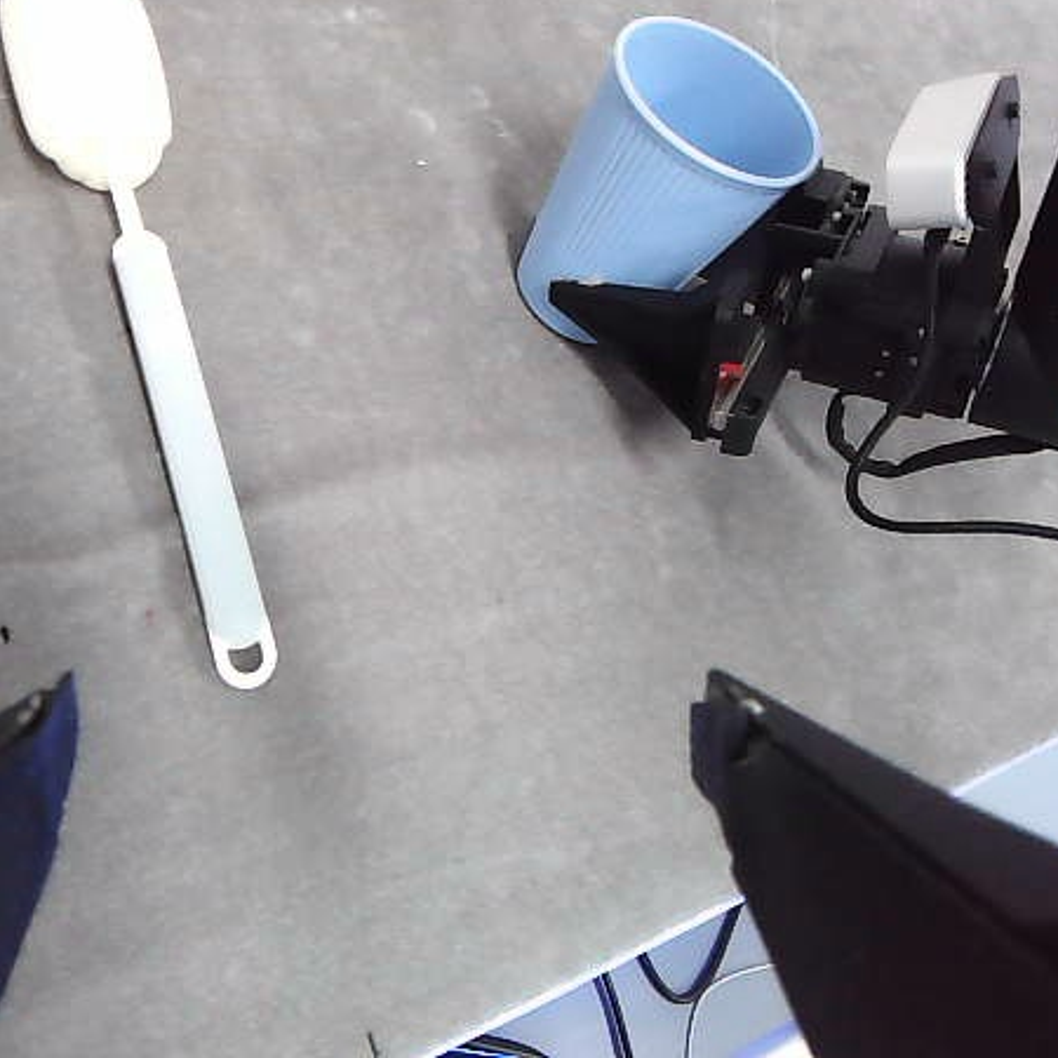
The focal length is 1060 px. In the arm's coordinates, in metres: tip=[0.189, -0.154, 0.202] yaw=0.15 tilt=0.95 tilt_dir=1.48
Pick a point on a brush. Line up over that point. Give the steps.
Brush: pixel (170, 400)
Where the gripper would land: (160, 958)
Error right in the image ~ -0.018 m
Error up in the image ~ 0.168 m
Image right, in the arm's axes = (cos(yaw), sin(yaw)) = (cos(0.15), sin(0.15)) = (0.989, 0.149)
Image up, in the arm's axes = (-sin(yaw), cos(yaw)) = (-0.149, 0.989)
Move = error right * image right + error up * image up = -0.018 * (0.989, 0.149) + 0.168 * (-0.149, 0.989) = (-0.043, 0.163) m
Target = tip + move = (0.189, -0.154) + (-0.043, 0.163) = (0.146, 0.009) m
Distance to move = sqrt((-0.043)**2 + 0.163**2) = 0.169 m
Lined up before the move (within 0.02 m)? 0.169 >= 0.02, so no
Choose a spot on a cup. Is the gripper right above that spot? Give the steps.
Cup: pixel (678, 151)
Where the gripper would land: (160, 958)
Error right in the image ~ 0.125 m
Error up in the image ~ 0.230 m
Image right, in the arm's axes = (cos(yaw), sin(yaw)) = (cos(0.15), sin(0.15)) = (0.989, 0.149)
Image up, in the arm's axes = (-sin(yaw), cos(yaw)) = (-0.149, 0.989)
Move = error right * image right + error up * image up = 0.125 * (0.989, 0.149) + 0.230 * (-0.149, 0.989) = (0.089, 0.246) m
Target = tip + move = (0.189, -0.154) + (0.089, 0.246) = (0.278, 0.092) m
Distance to move = sqrt(0.089**2 + 0.246**2) = 0.262 m
Lined up (within 0.02 m)? 0.262 >= 0.02, so no
